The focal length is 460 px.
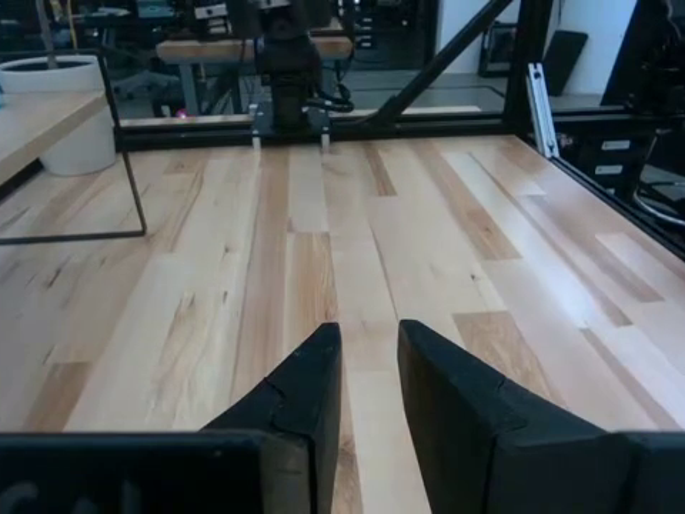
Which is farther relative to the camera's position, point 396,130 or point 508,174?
point 396,130

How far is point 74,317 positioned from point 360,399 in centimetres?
24.3

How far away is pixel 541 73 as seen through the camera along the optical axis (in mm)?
704

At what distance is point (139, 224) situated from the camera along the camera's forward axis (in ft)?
1.644

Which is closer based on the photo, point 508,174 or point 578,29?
point 508,174

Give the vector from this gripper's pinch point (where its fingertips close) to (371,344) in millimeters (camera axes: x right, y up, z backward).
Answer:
(15, -44, -230)

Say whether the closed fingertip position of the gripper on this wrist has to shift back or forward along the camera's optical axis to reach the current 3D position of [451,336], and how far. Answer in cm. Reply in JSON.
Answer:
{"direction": "forward", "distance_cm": 23.7}

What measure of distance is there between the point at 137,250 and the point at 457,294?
1.017 ft

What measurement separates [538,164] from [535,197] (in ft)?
0.380

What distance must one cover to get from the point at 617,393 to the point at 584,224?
0.240 m

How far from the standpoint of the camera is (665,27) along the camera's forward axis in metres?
0.730

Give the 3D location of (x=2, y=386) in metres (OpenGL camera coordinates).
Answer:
(-0.233, -0.088, -0.303)

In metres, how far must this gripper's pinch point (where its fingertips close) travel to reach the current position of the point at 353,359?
0.224

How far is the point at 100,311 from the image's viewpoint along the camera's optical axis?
37.1 centimetres

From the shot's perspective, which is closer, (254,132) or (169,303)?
(169,303)

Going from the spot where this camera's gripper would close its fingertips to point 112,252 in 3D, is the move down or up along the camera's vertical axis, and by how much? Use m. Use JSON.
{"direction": "up", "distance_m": 0.025}

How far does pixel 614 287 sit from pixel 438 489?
38.2 centimetres

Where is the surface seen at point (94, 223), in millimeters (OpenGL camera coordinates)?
(-277, 37, -505)

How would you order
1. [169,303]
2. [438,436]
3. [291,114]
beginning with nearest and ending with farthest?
[438,436]
[169,303]
[291,114]

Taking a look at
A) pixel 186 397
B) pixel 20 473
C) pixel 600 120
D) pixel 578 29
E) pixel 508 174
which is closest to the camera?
pixel 20 473

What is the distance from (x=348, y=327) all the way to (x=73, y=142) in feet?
1.553

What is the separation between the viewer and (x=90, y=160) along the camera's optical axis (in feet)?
2.014

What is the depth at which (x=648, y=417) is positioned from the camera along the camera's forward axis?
28.4 centimetres

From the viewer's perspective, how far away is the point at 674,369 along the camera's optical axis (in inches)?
12.48

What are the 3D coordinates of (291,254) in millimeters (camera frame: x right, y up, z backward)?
(-50, 2, -448)

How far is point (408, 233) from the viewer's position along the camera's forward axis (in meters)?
0.483

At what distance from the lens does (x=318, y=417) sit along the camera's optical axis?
0.063 meters
